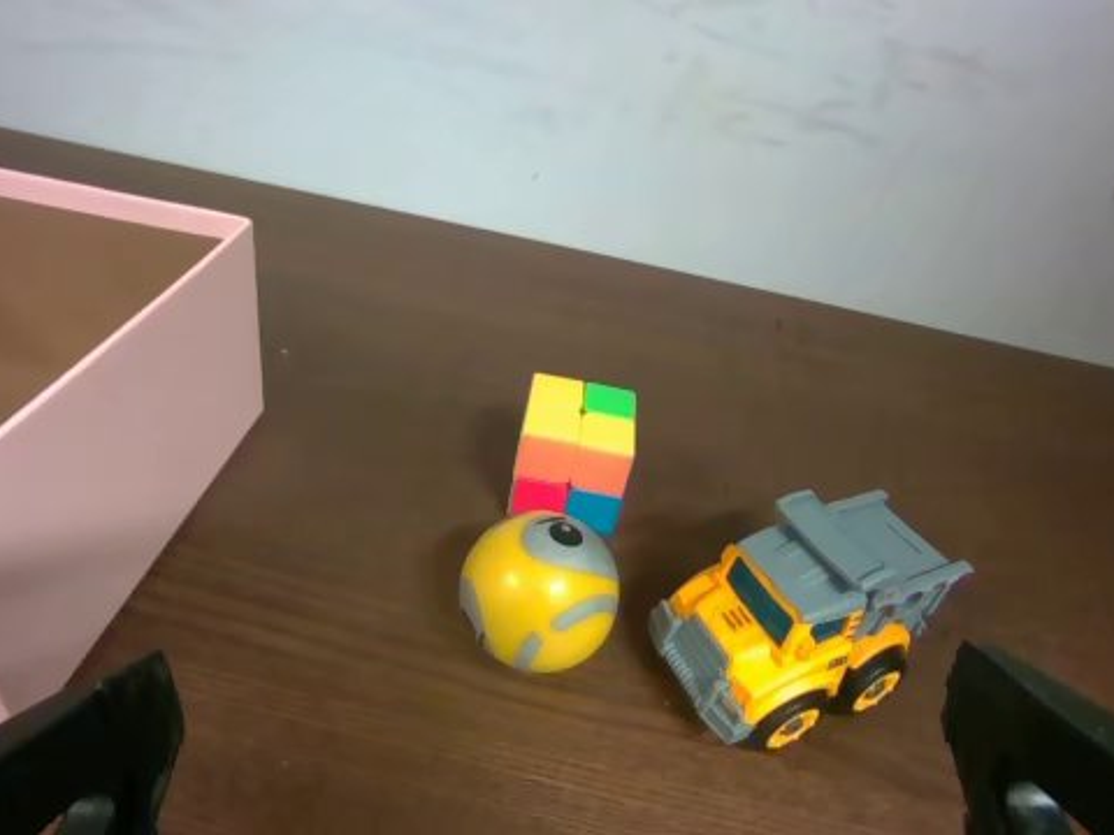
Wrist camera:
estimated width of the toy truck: 0.105 meters
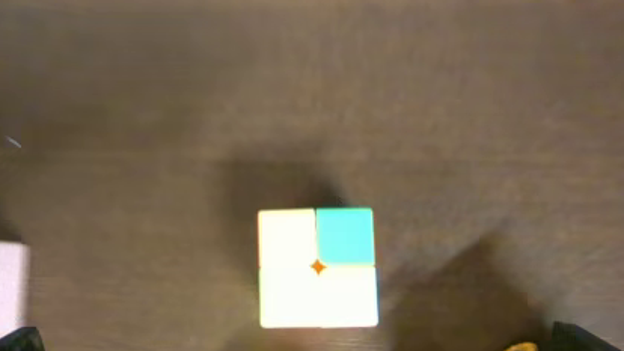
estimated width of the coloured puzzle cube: 0.049 meters
